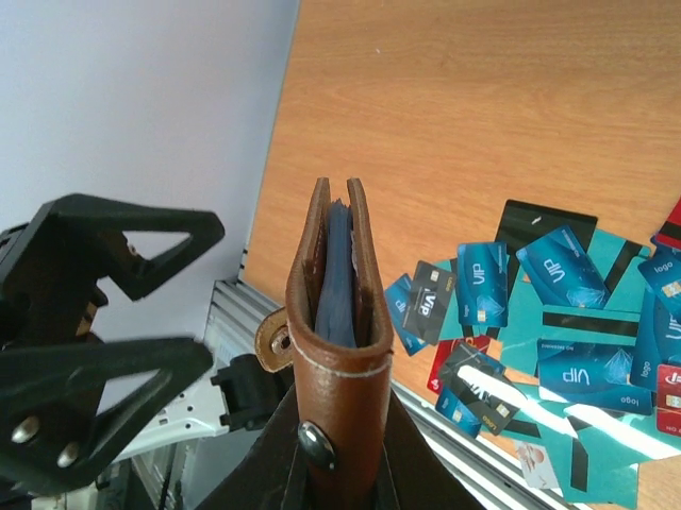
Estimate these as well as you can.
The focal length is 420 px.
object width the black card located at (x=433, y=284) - 4.9 centimetres
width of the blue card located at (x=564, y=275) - 5.2 centimetres
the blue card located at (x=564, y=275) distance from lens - 37.4 centimetres
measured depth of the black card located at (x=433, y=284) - 47.2 centimetres
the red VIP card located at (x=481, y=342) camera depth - 43.0 centimetres
